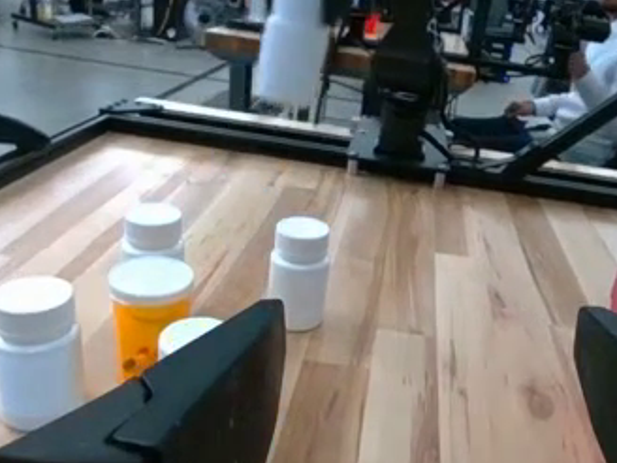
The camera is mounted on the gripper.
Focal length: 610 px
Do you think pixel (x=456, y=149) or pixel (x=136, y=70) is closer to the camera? Pixel (x=456, y=149)
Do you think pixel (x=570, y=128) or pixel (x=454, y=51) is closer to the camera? Pixel (x=570, y=128)
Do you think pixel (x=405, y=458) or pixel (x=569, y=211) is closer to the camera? Pixel (x=405, y=458)
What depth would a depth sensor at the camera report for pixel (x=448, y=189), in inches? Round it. ~28 inches
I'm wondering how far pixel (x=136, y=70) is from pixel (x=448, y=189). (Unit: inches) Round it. ~156 inches
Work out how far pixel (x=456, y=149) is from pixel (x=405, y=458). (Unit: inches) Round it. ~21 inches
